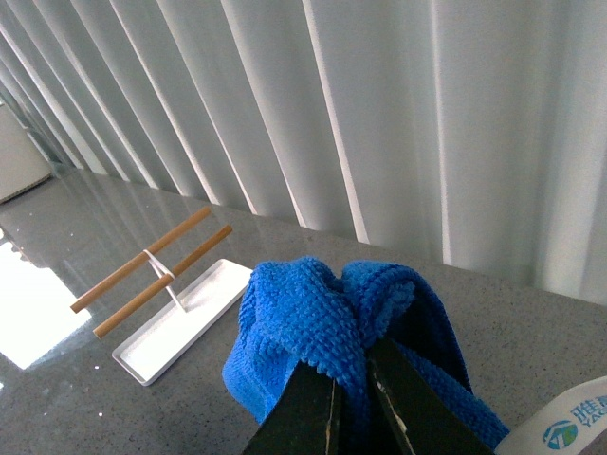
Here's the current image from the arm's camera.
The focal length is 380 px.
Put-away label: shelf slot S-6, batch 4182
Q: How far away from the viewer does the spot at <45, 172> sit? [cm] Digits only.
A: 150.4
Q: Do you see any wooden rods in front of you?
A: Yes, two of them.
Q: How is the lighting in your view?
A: It's fairly even, with a bright, washed-out patch at the left edge.
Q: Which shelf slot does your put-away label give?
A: Slot S-6
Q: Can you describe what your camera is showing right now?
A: A crumpled blue cloth sits at the tips of a dark gripper above a grey surface, with a white rack holding two wooden rods to the left, a white object with a teal logo at the lower right, and a pale ridged panel behind.
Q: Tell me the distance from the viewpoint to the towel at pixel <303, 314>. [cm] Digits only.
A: 8.6
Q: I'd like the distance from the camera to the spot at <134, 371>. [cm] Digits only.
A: 55.8
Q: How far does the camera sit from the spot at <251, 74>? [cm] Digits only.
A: 56.9
